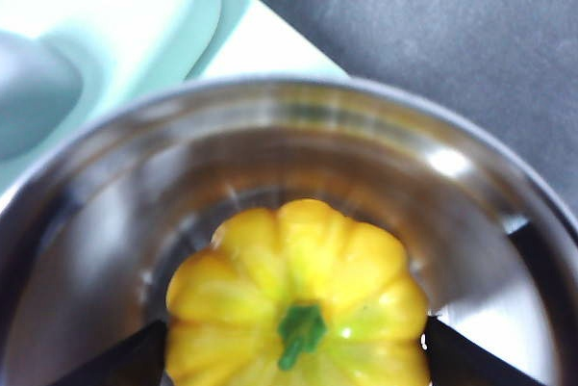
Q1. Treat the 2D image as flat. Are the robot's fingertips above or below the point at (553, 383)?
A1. Above.

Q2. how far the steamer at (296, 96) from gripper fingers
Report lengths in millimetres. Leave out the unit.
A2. 65

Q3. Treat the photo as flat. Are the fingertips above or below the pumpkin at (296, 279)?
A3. Below.

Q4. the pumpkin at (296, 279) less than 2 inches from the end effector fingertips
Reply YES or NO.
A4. YES.

